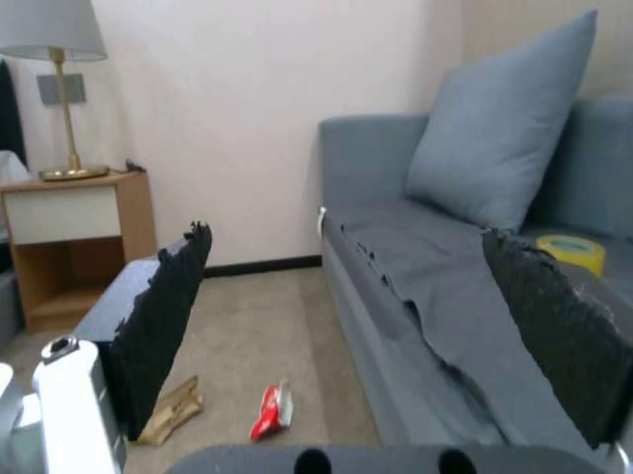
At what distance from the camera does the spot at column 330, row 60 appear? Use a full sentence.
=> From where the picture was taken, the spot at column 330, row 60 is about 155.0 centimeters away.
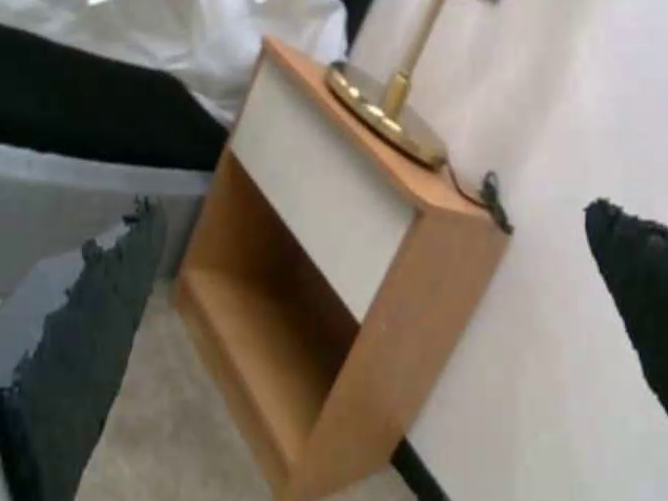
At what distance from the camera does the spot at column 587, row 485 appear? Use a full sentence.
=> From where the picture was taken, the spot at column 587, row 485 is about 83.1 centimeters away.
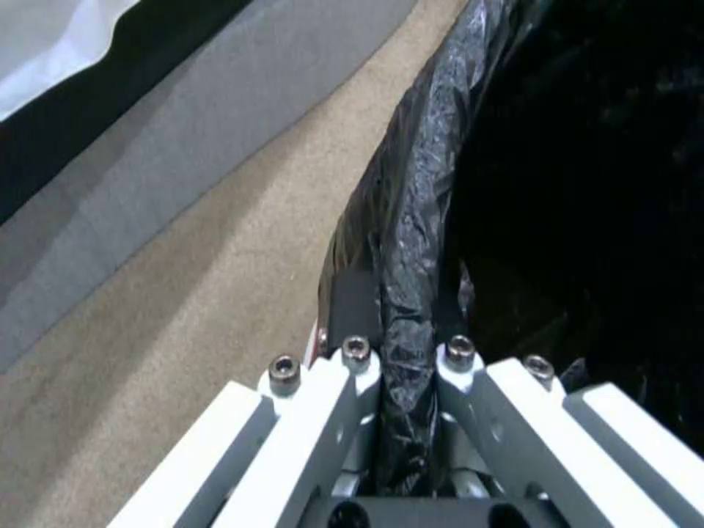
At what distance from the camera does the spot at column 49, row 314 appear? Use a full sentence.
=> From where the picture was taken, the spot at column 49, row 314 is about 43.7 centimeters away.
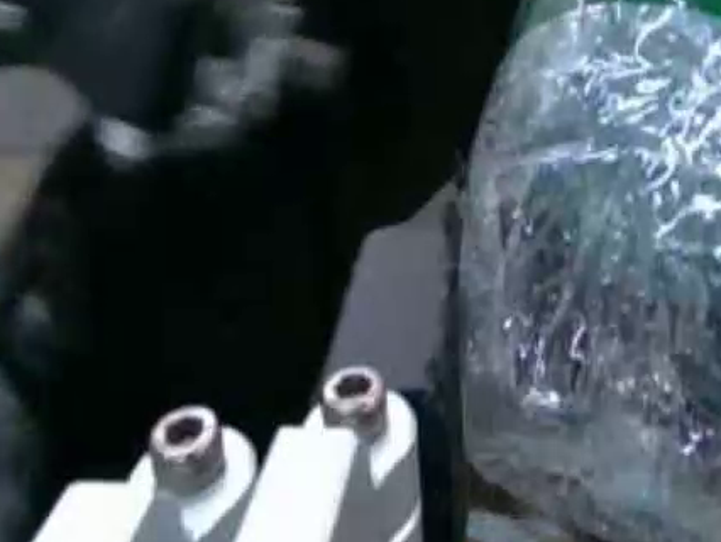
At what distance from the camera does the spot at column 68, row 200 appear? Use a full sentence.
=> From where the picture was taken, the spot at column 68, row 200 is about 22.0 centimeters away.
